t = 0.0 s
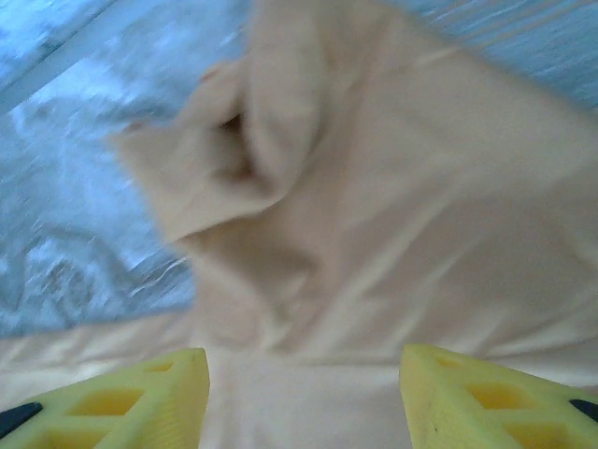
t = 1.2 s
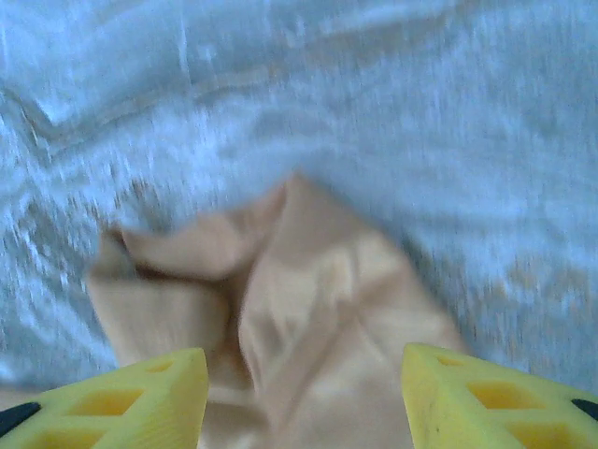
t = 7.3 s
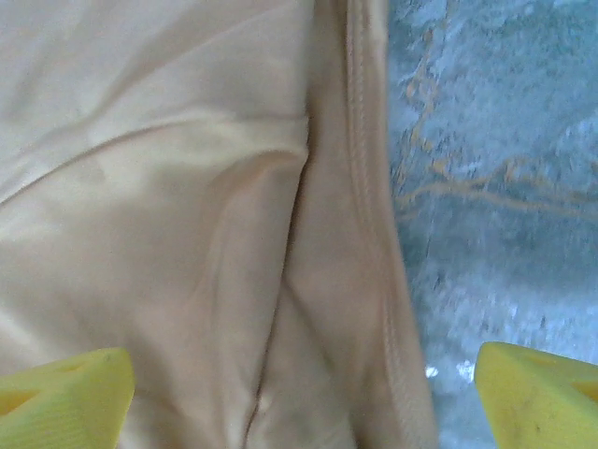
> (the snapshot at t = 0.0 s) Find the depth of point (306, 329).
Approx. 5.8 inches
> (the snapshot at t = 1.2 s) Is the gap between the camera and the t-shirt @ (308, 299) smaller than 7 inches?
Yes
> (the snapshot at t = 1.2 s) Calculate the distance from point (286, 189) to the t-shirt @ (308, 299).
Approx. 1.7 inches
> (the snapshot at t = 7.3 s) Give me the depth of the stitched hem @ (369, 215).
Approx. 4.7 inches
